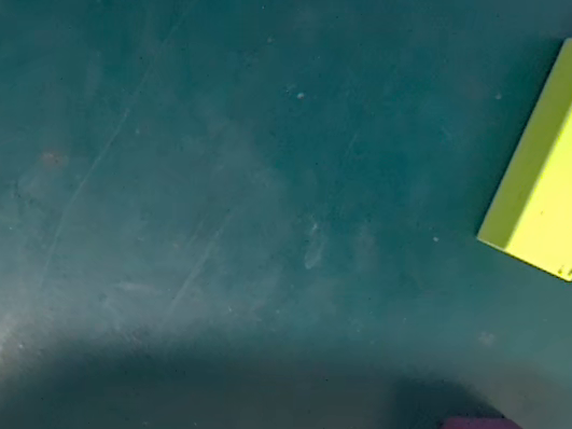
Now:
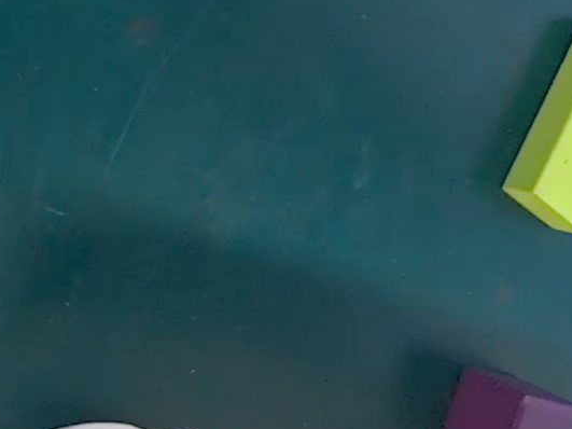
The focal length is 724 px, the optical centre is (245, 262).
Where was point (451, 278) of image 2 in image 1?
[428, 335]
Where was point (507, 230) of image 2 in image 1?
[490, 273]
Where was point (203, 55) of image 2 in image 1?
[123, 170]
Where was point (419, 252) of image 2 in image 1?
[389, 317]
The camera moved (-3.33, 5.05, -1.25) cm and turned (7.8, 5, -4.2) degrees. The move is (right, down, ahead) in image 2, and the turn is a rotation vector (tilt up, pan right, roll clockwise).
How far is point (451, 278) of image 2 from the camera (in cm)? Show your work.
Match in image 1: (428, 335)
Lens distortion: small
Corrected for the turn = (428, 335) rotated by (-7.8, -5, 4.2) degrees = (356, 445)
Parallax in y = 445 - 278 = 167 px
Pixels from centre = 445 - 262 = 183 px
Depth = (focal length × move down - pixels from centre × move ahead) / parallax = (724 × 5.05 - 183 × (-1.25)) / 167 = (3656.2 - (-228.75)) / 167 = 3884.95 / 167 = 23.3 cm
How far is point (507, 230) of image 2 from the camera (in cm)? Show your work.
Match in image 1: (490, 273)
Lens distortion: small
Corrected for the turn = (490, 273) rotated by (-7.8, -5, 4.2) degrees = (419, 386)
Parallax in y = 386 - 230 = 156 px
Pixels from centre = 386 - 262 = 124 px
Depth = (focal length × move down - pixels from centre × move ahead) / parallax = (724 × 5.05 - 124 × (-1.25)) / 156 = (3656.2 - (-155)) / 156 = 3811.2 / 156 = 24.4 cm
